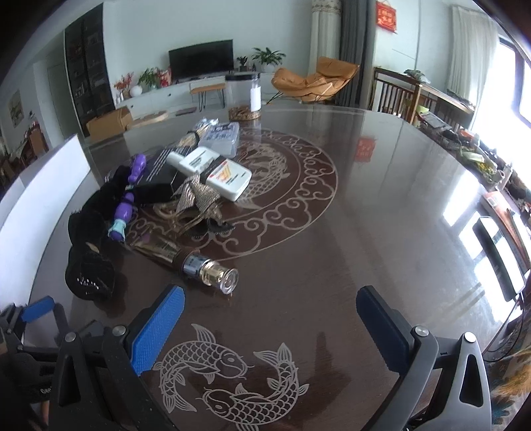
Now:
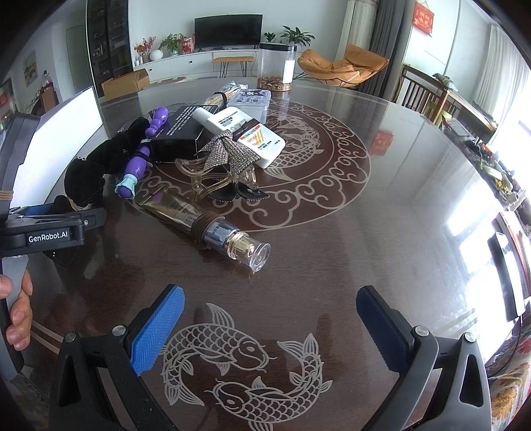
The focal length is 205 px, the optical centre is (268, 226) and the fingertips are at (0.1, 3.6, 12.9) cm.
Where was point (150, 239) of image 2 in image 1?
[142, 275]
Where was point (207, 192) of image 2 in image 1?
[185, 229]
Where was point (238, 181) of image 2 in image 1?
[209, 217]
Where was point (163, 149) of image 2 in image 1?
[145, 193]
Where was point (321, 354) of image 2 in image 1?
[295, 360]
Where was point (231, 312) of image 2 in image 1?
[213, 330]
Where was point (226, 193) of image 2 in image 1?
[200, 228]
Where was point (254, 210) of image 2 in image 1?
[226, 240]
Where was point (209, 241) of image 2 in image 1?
[188, 272]
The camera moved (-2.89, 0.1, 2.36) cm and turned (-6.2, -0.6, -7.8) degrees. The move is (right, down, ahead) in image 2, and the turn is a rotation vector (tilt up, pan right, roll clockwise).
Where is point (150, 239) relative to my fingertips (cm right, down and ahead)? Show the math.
Match in image 1: (142, 275)
Lens distortion: too large to triangulate
Estimated depth ≈ 16.7 cm
Right of the camera ≈ -11.0 cm
Down from the camera ≈ 1.2 cm
Offset = (right, down, depth) - fingertips = (-11.0, 1.2, 16.7) - (0.1, 3.6, 12.9) = (-11.1, -2.4, 3.8) cm
Between the fingers? no
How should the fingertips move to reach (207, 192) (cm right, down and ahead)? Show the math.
Match in image 1: (185, 229)
Lens distortion: too large to triangulate
Estimated depth ≈ 18.3 cm
Right of the camera ≈ -5.6 cm
Down from the camera ≈ -3.2 cm
Offset = (right, down, depth) - fingertips = (-5.6, -3.2, 18.3) - (0.1, 3.6, 12.9) = (-5.7, -6.8, 5.4) cm
Between the fingers? no
